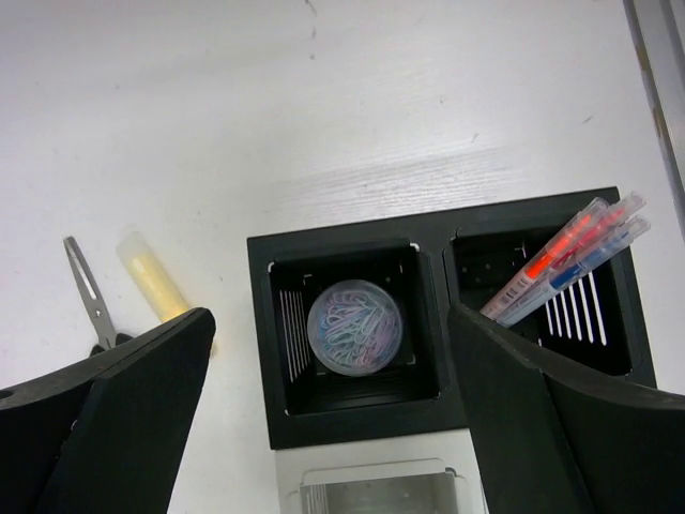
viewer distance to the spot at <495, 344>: 11 centimeters
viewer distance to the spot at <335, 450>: 20 centimeters
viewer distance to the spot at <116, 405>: 9 centimeters
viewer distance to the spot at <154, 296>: 34 centimeters
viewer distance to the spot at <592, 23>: 35 centimeters
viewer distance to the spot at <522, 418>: 9 centimeters
